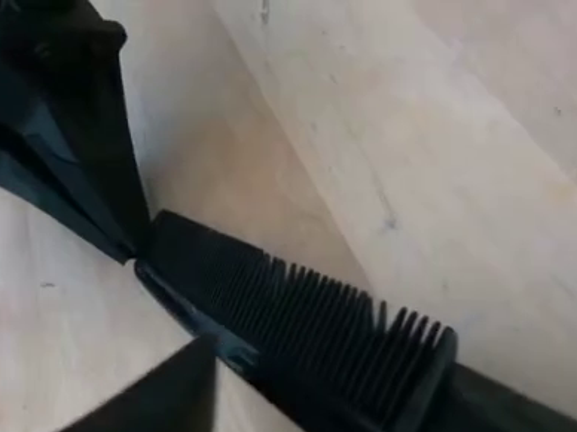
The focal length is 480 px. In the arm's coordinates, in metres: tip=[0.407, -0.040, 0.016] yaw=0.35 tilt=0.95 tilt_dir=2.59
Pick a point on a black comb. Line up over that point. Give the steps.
Black comb: at (348, 368)
Going straight down, the gripper lands at: (296, 353)
Gap right in the picture ≈ 0.014 m
Gap up in the picture ≈ -0.005 m
Picture right, in the arm's axes = (cos(yaw), sin(yaw)) = (cos(0.35), sin(0.35)) = (0.939, 0.343)
Picture up, in the arm's axes = (-sin(yaw), cos(yaw)) = (-0.343, 0.939)
Move = gap right × picture right + gap up × picture up = 0.014 × (0.939, 0.343) + (-0.005) × (-0.343, 0.939) = (0.015, 0.000) m
Target = tip + move = (0.407, -0.040) + (0.015, 0.000) = (0.422, -0.040) m
Length of the move = √(0.015² + 0.000²) = 0.015 m
Already lined up (within 0.02 m)? 0.015 < 0.02, so yes
